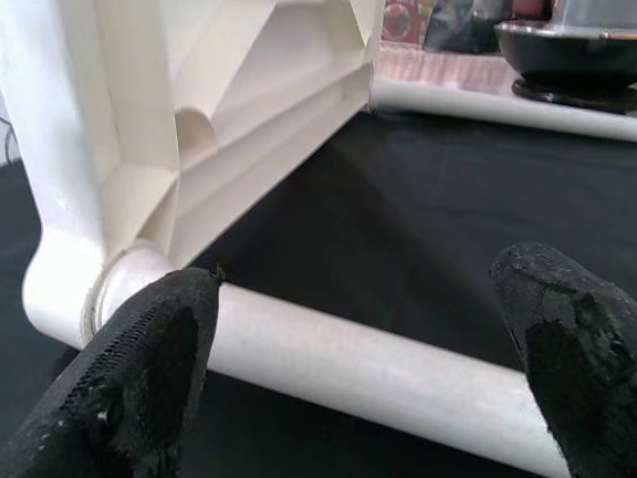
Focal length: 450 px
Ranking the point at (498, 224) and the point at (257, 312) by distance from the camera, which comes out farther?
point at (498, 224)
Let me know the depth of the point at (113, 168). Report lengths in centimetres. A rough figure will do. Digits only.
17
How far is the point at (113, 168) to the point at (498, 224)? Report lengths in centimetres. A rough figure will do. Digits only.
26
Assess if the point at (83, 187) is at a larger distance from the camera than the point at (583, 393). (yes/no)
Yes
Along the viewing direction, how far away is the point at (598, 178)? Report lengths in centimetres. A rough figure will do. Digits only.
41
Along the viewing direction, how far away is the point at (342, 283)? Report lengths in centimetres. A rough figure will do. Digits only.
25
